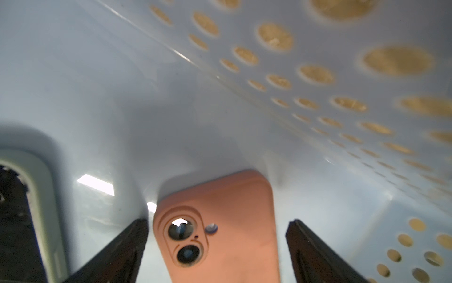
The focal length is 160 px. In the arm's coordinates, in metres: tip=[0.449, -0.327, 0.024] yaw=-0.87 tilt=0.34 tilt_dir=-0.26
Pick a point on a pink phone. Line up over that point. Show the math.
Pink phone: pixel (215, 227)
Going straight down, the gripper lands at: (219, 226)
Offset right in the picture: about -0.004 m
Offset up in the picture: about 0.005 m
Picture right, in the arm's axes = (cos(yaw), sin(yaw)) = (cos(-0.87), sin(-0.87)) = (0.645, -0.764)
Picture up, in the arm's axes = (-sin(yaw), cos(yaw)) = (0.764, 0.645)
Move = offset right * picture right + offset up * picture up = -0.004 * (0.645, -0.764) + 0.005 * (0.764, 0.645) = (0.001, 0.006) m
Goal = tip + move = (0.449, -0.327) + (0.001, 0.006) = (0.450, -0.321) m
Distance to move = sqrt(0.001^2 + 0.006^2) = 0.006 m
Lined up to begin with (within 0.02 m)? 0.006 < 0.02, so yes
